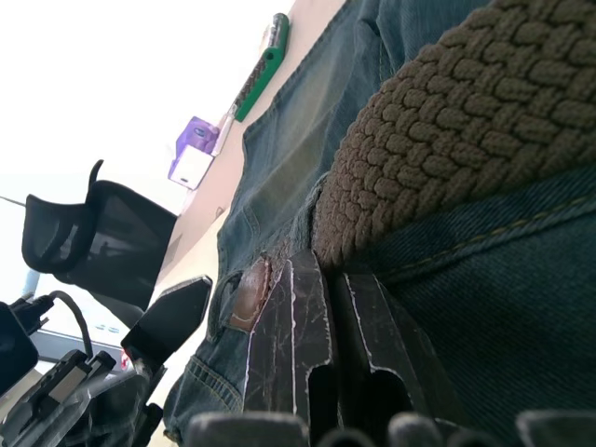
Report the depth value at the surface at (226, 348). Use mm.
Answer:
234
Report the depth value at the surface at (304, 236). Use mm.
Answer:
112
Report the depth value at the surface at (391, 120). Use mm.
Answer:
76
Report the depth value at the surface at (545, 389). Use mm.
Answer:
81
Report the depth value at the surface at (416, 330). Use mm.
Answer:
67
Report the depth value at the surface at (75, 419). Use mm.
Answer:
139
